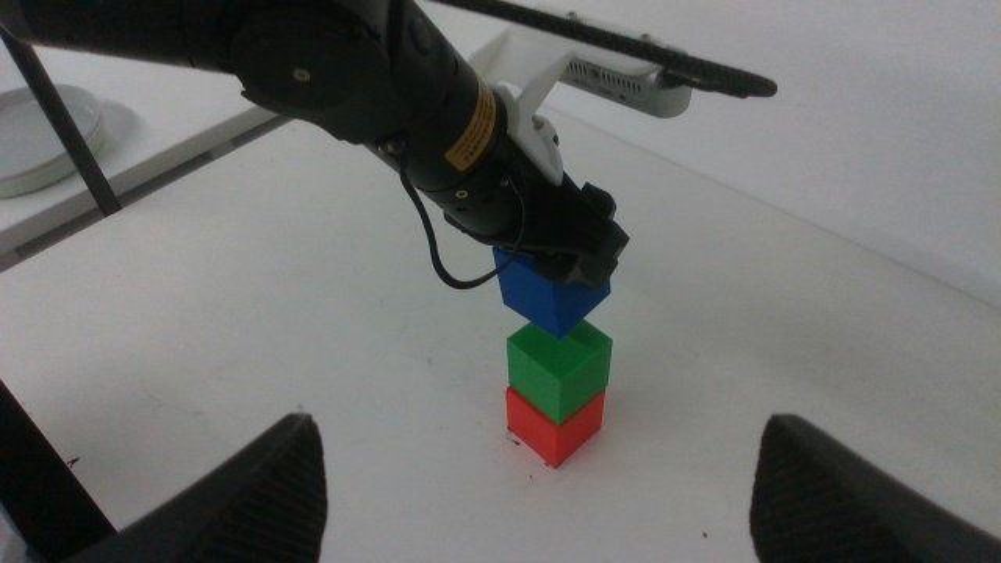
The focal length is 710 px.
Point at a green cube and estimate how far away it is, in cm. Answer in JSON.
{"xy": [557, 366], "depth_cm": 44.4}
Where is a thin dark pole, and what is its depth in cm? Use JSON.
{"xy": [88, 163], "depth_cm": 66.3}
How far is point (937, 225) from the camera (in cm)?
60.1
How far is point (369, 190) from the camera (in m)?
0.729
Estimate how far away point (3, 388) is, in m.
0.558
